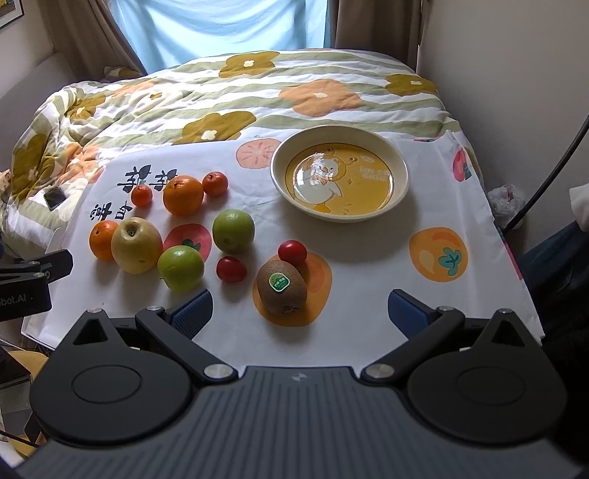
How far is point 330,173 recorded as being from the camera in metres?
0.413

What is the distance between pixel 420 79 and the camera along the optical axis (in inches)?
39.09

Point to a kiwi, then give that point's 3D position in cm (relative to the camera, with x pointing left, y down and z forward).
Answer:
[282, 286], at (1.5, 6.1, 27.5)

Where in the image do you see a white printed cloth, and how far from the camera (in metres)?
[368,265], 0.326 metres

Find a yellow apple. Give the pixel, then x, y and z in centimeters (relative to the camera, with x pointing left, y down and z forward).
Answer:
(136,245), at (19.6, 2.3, 29.4)

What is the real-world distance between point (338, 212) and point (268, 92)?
30.17 inches

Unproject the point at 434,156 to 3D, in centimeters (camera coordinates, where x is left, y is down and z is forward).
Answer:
(-24.6, -12.5, 43.9)

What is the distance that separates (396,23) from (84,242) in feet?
5.451

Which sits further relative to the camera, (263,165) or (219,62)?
(219,62)

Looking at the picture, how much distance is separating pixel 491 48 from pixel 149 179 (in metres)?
1.158

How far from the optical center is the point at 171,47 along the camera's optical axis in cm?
132.5

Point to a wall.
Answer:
(515, 92)

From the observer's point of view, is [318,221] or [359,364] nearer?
[359,364]

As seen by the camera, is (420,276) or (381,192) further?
(381,192)

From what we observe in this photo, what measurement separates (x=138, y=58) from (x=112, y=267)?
1700 mm

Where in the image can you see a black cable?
[553,175]

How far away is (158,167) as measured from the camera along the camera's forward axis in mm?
453

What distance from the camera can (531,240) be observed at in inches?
25.32

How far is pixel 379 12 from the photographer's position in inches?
43.54

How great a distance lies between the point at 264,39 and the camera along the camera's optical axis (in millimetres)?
1375

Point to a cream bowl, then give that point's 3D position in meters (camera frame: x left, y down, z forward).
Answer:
[399, 173], at (-0.152, -0.078, 0.384)

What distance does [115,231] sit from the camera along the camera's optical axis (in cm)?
30.0

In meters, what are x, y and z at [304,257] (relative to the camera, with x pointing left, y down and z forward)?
(-0.008, 0.036, 0.319)
